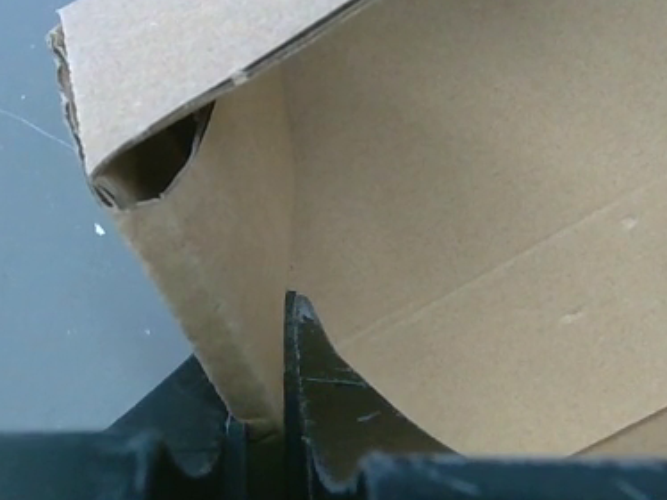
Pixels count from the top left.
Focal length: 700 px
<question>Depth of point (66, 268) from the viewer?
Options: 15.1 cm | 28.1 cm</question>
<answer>28.1 cm</answer>
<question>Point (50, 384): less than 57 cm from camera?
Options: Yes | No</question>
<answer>Yes</answer>
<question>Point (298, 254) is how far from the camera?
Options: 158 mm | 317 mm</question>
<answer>158 mm</answer>
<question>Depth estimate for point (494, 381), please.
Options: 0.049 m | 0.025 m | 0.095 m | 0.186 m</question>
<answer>0.186 m</answer>
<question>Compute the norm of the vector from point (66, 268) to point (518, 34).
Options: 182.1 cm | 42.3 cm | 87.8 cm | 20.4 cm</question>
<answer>20.4 cm</answer>
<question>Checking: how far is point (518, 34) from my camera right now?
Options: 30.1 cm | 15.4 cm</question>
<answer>15.4 cm</answer>
